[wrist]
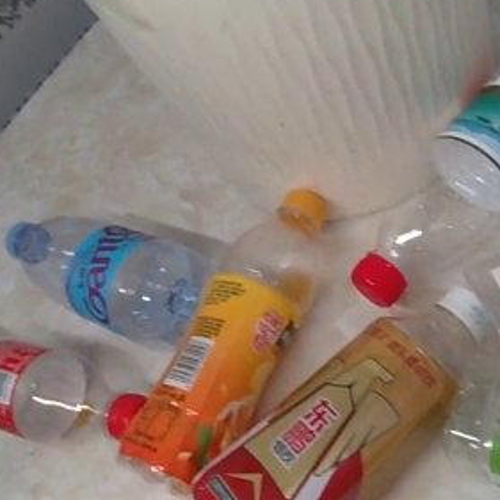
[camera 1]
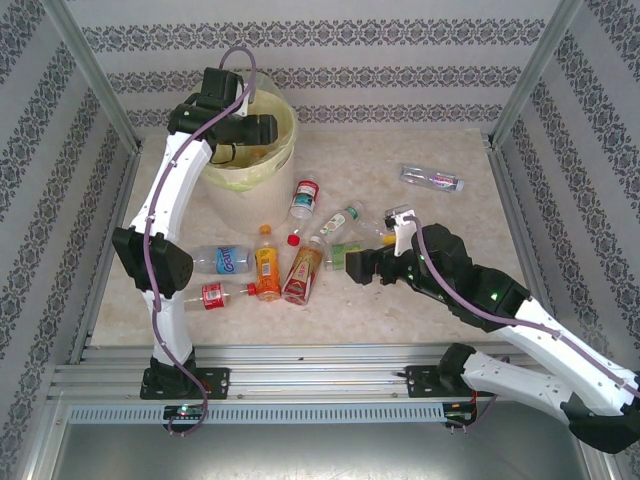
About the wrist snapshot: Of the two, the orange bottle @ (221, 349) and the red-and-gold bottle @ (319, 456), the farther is the orange bottle.
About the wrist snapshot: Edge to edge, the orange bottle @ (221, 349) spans 0.05 m.
